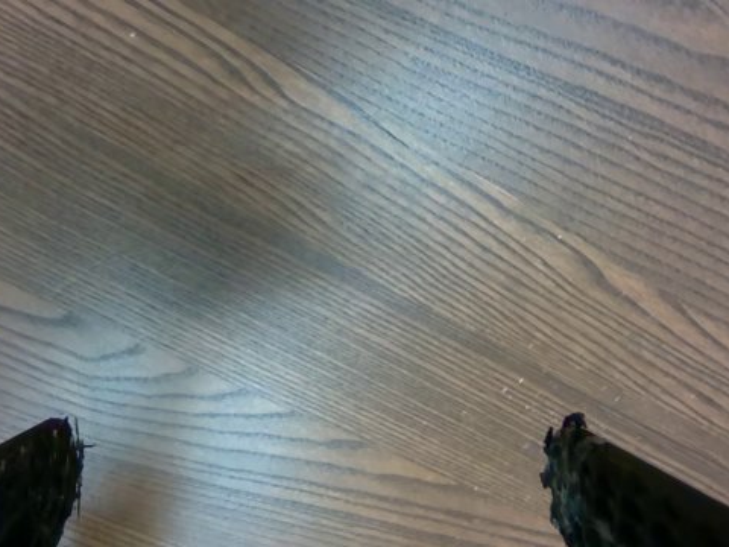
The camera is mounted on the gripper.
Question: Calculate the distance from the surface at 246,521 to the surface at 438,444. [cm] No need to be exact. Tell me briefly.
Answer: The surface at 246,521 and the surface at 438,444 sit about 13 cm from each other.

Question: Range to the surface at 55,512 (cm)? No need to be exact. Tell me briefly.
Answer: The surface at 55,512 sits 8 cm from the camera.

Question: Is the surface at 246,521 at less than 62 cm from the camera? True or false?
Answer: true

